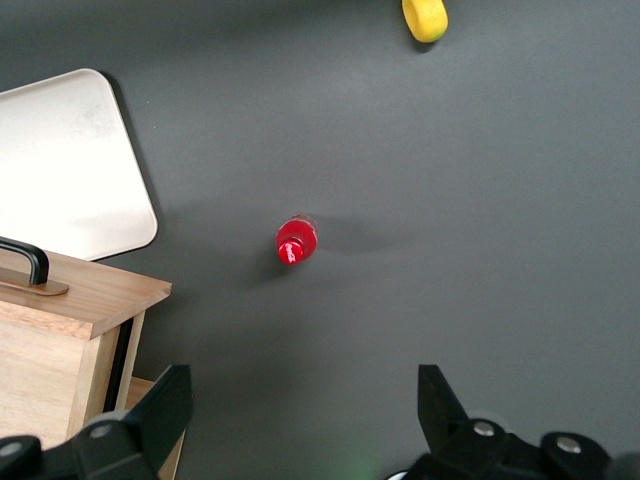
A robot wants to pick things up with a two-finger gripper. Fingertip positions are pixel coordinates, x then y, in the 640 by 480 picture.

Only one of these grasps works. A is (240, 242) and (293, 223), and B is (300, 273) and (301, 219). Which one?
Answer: B

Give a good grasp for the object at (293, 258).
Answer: [[267, 236], [320, 248]]

